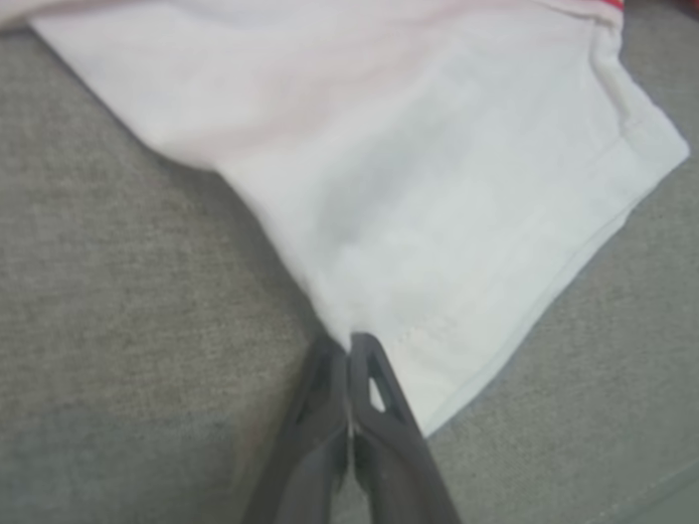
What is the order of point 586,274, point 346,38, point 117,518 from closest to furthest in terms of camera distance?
point 117,518
point 346,38
point 586,274

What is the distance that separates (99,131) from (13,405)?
5.1 centimetres

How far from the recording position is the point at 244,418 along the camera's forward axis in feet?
0.310

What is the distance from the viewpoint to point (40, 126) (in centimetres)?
8.9

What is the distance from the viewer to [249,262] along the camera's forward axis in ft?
0.331

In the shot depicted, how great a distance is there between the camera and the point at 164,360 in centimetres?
9.0

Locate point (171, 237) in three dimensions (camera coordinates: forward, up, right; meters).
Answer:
(0.095, 0.005, -0.034)

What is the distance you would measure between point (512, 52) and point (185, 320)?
0.097m

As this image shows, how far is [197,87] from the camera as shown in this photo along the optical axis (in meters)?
0.092

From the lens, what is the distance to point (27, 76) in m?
0.090

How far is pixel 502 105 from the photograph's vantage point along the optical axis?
118 mm

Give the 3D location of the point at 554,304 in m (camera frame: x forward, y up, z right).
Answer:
(0.126, -0.011, 0.054)

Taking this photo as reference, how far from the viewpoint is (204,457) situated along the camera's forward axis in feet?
0.294

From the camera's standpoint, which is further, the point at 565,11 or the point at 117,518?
the point at 565,11

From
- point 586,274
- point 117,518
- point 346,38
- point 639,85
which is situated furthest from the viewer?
point 639,85

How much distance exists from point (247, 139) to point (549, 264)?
8.0cm

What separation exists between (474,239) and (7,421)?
0.098 metres

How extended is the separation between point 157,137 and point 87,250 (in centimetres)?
2.4

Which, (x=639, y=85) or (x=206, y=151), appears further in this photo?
(x=639, y=85)

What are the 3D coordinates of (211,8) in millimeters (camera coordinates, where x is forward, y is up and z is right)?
(94, 46, -25)

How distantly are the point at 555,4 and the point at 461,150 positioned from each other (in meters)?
0.053

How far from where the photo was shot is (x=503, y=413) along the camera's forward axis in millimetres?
116

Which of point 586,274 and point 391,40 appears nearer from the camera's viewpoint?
point 391,40
